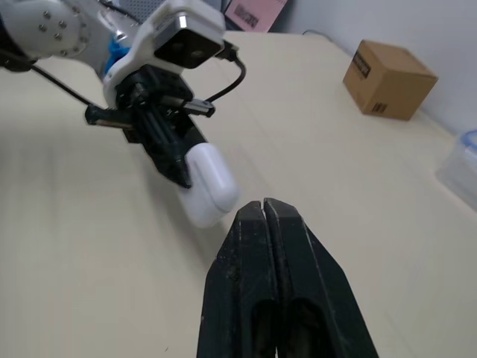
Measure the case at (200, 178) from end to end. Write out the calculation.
True size ~ 5.4 cm
Opposite edges: (187, 152), (221, 218)
Size in the image = sqrt((221 - 187)**2 + (218 - 152)**2) = 74 px
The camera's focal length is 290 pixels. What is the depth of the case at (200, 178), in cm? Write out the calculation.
Depth = focal length * true size / size in the image = 290 * 5.4 / 74 = 21.2 cm
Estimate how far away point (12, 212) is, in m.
0.277
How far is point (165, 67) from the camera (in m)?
0.240
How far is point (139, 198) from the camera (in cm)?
31.0
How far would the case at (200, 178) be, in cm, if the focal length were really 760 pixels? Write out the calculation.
Depth = focal length * true size / size in the image = 760 * 5.4 / 74 = 55.5 cm
